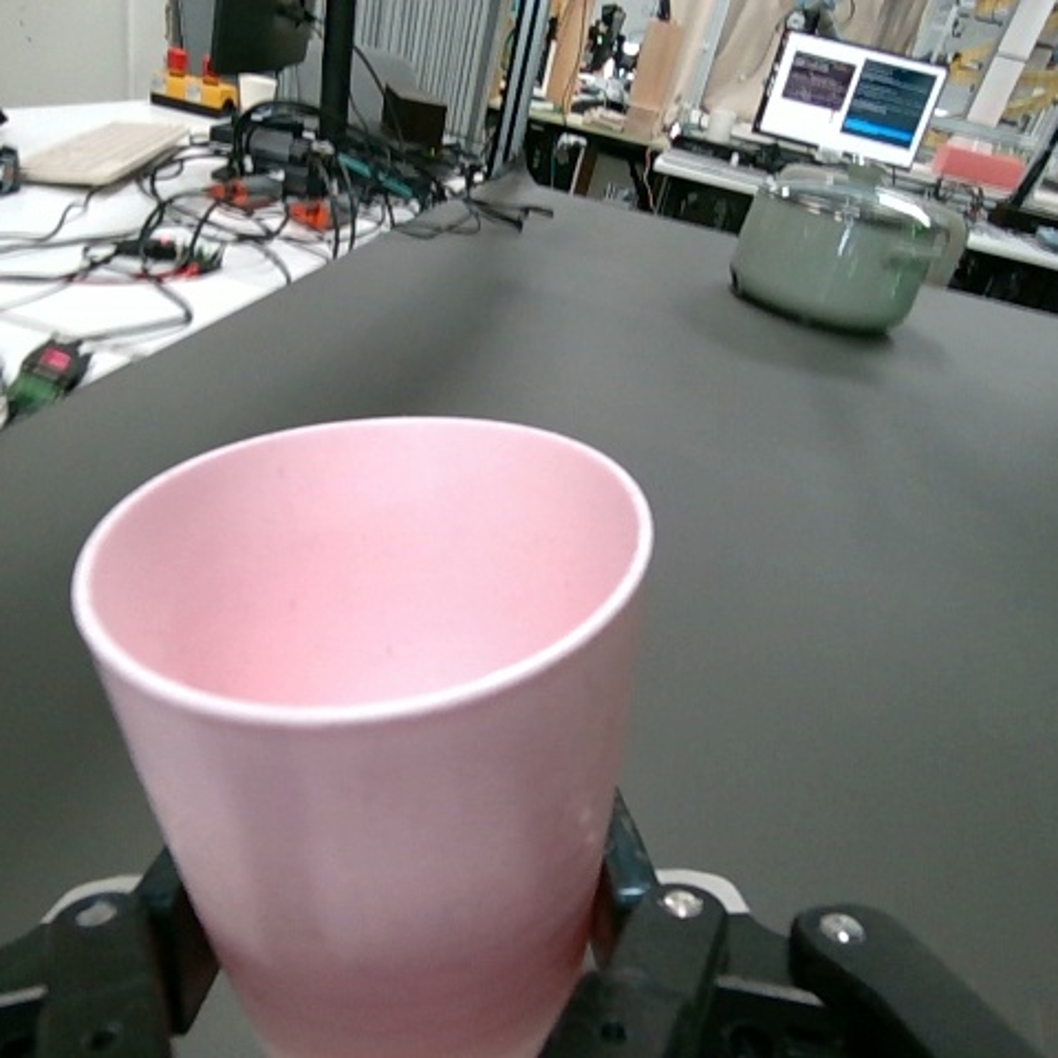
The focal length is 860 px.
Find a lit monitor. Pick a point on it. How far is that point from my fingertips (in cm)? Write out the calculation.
Where the fingertips would meet: at (416, 861), depth ≈ 16.4 cm
Lit monitor: at (854, 100), depth ≈ 271.5 cm
Ahead = object depth - fingertip depth = 271.5 - 16.4 = 255.1 cm
Right of the fingertips ≈ 124.3 cm
Down from the fingertips ≈ -146.7 cm
Distance = √(ahead² + right² + down²) = √(255.1² + 124.3² + (-146.7)²) = 319.4 cm
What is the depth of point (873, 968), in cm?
9.7
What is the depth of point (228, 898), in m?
0.097
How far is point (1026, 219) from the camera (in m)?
2.769
